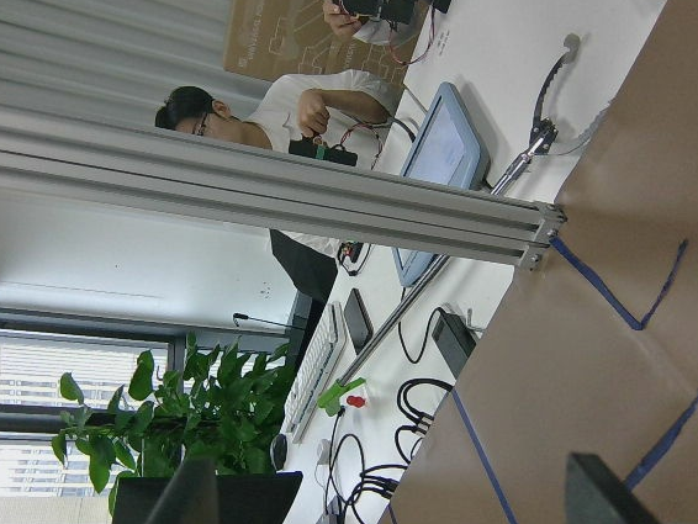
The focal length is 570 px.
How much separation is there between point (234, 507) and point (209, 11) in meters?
2.729

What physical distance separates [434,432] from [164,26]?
2.931 metres

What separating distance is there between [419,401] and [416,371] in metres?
0.058

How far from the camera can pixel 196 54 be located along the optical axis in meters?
3.132

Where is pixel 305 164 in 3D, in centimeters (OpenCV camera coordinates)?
(-3.7, -8.2, 48.0)

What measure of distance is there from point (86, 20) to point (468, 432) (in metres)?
3.100

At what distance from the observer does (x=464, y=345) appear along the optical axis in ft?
2.632

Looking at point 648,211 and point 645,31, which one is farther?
point 645,31

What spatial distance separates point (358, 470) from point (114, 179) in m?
0.882

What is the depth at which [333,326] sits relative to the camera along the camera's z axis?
133.4 centimetres

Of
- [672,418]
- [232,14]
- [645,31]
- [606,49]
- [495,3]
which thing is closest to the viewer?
[672,418]

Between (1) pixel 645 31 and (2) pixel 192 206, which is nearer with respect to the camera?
(2) pixel 192 206

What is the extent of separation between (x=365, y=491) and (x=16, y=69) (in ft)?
9.968

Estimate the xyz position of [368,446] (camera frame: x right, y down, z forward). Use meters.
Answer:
(0.037, 0.361, 1.121)

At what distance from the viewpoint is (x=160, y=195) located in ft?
1.507

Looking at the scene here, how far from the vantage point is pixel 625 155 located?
501 mm

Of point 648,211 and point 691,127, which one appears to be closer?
point 691,127

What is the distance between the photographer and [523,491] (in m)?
0.570

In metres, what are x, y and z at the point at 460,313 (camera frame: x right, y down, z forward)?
(0.168, 0.078, 0.864)

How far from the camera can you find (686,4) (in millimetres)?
461

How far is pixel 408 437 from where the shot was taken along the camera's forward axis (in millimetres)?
894

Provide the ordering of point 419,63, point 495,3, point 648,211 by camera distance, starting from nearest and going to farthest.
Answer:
point 648,211 → point 495,3 → point 419,63

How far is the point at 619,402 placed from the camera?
47.5 cm
